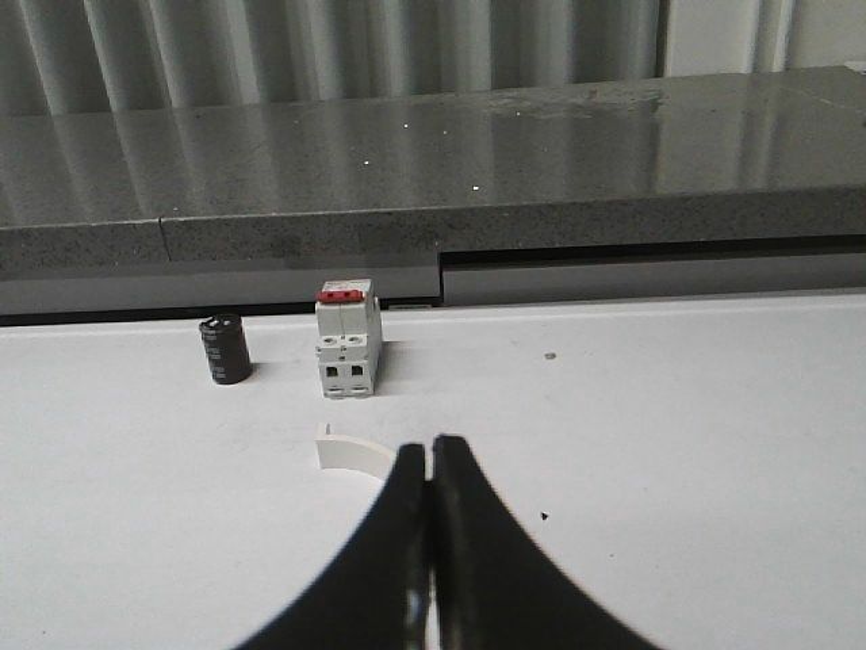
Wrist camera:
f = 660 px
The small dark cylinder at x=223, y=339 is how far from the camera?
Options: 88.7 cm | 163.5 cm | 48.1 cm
48.1 cm
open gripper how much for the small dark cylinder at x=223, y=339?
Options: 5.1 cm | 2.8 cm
2.8 cm
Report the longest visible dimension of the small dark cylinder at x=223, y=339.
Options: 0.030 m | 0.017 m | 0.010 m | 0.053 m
0.053 m
